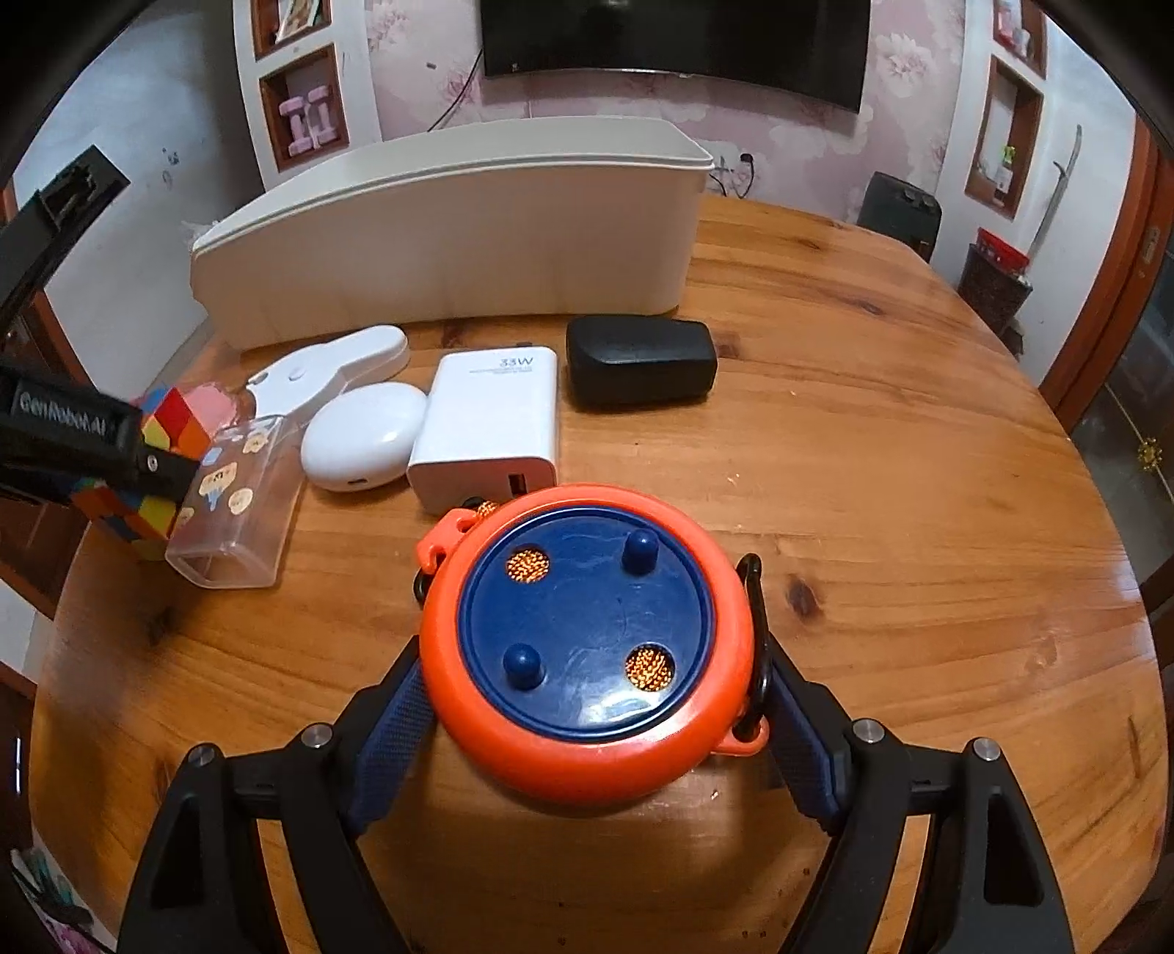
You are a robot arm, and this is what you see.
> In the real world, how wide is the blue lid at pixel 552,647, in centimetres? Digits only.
5.1
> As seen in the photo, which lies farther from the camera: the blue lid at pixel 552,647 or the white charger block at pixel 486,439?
white charger block
